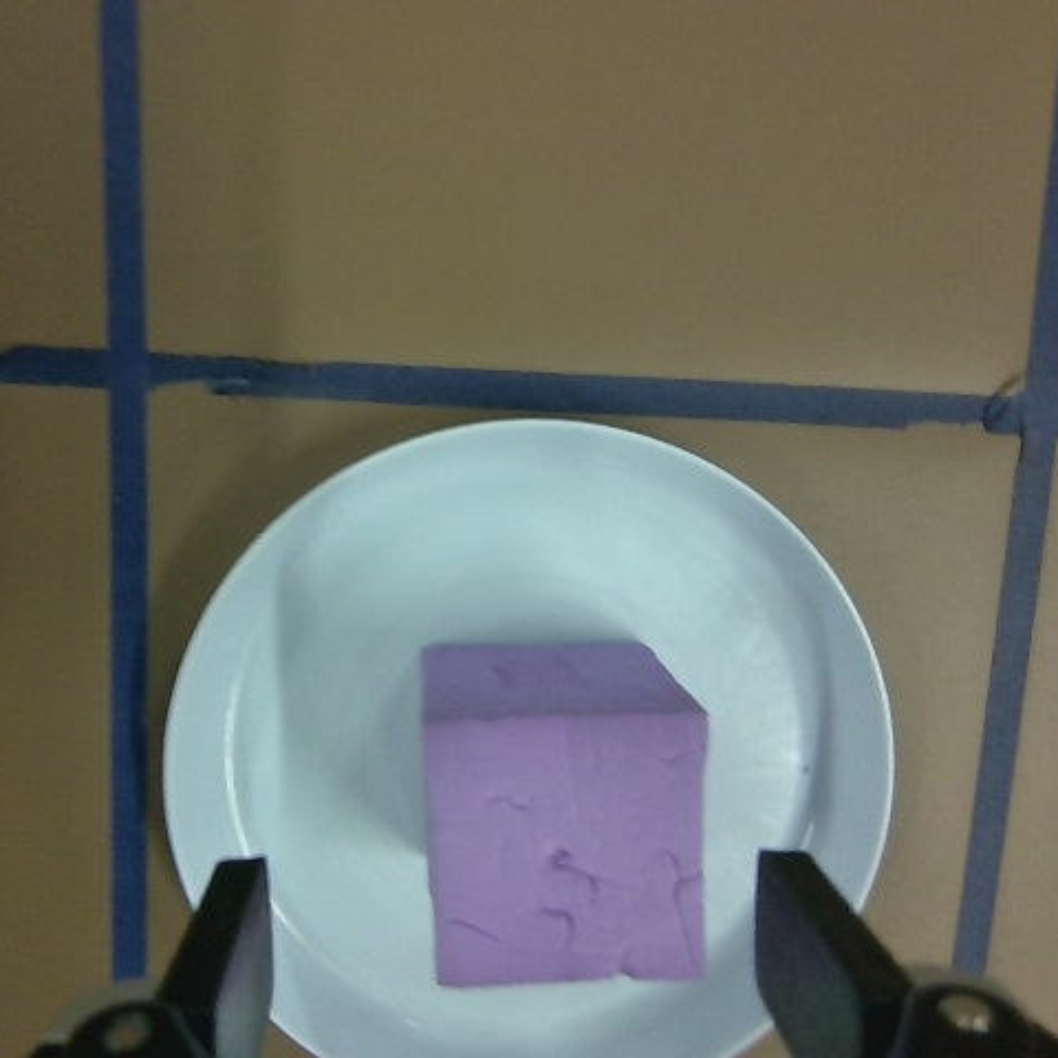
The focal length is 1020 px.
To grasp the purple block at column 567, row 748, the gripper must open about 56 millimeters.
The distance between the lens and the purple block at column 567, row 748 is 207 millimeters.
